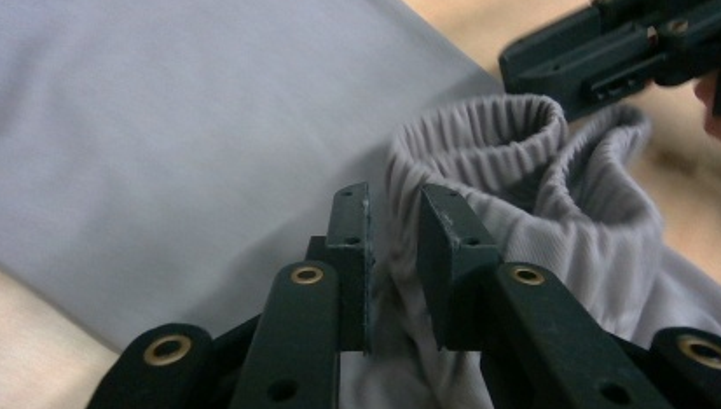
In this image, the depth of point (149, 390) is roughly 5 centimetres.
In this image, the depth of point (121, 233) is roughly 12 centimetres.
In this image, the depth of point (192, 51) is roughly 17 centimetres.
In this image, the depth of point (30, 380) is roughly 10 centimetres.
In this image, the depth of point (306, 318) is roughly 6 centimetres.
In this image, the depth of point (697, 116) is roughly 25 centimetres.
